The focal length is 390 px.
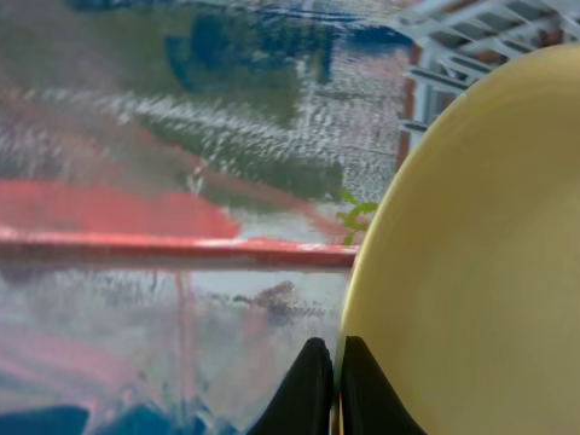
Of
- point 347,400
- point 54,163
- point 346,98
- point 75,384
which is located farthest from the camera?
point 346,98

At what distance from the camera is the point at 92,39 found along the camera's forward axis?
0.39 meters

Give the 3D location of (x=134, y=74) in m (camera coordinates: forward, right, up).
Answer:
(0.410, -0.155, 0.144)

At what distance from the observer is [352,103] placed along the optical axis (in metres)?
0.51

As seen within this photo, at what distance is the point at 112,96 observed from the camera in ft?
1.33

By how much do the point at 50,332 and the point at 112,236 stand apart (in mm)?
113

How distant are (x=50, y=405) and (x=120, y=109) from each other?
1.023 feet

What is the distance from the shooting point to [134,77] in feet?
1.35

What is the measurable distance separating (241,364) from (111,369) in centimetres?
14.6

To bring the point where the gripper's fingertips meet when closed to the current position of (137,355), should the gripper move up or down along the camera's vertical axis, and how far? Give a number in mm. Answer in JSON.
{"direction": "down", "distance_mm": 120}

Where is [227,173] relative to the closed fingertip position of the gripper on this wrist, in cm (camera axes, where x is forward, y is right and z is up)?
(36.5, -7.8, 8.4)

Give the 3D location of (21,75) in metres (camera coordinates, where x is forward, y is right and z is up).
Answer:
(0.378, -0.242, 0.129)

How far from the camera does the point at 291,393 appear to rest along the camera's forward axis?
65 mm

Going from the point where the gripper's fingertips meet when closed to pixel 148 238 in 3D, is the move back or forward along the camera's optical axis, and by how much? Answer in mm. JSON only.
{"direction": "forward", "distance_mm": 345}

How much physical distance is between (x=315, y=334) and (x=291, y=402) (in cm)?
49.5

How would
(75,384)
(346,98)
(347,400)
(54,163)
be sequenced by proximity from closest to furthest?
(347,400) → (54,163) → (75,384) → (346,98)

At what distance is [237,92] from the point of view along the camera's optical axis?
0.45 metres

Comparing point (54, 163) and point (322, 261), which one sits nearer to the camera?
point (54, 163)

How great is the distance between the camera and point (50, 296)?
0.41 meters

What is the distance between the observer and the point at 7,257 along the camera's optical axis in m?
0.39

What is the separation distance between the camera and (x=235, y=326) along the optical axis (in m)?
0.49

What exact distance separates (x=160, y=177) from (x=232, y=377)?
26.2 centimetres

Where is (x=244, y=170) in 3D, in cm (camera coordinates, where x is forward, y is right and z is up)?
(46.8, -5.2, 5.4)

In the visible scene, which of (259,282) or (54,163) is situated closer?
(54,163)

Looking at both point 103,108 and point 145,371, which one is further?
point 145,371

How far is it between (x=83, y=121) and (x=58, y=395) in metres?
0.28

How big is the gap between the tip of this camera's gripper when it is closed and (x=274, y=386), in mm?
472
